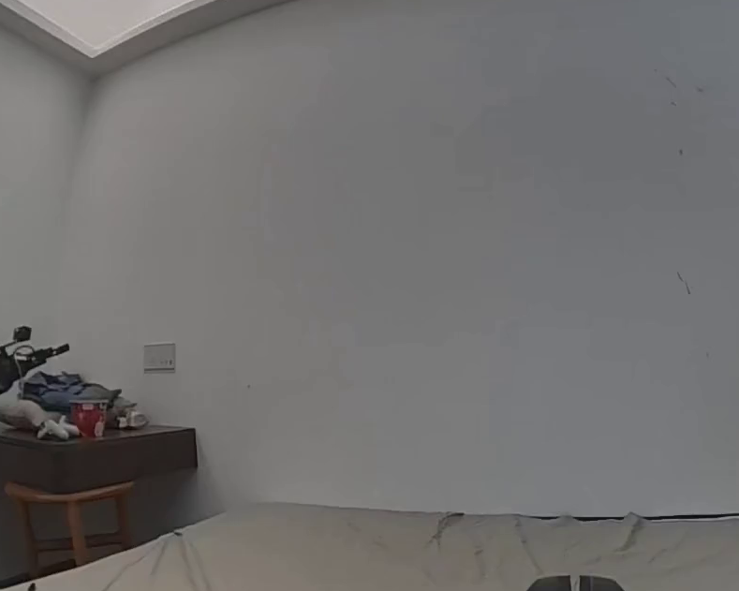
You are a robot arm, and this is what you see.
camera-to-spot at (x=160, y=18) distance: 2.15 m.
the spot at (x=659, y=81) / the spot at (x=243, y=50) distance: 1.57 m.
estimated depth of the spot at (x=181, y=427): 1.89 m.
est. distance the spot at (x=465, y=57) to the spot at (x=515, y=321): 0.88 m.
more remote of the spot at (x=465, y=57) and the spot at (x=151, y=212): The spot at (x=151, y=212).
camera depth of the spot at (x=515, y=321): 1.42 m.
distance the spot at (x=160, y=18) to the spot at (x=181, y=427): 1.69 m.
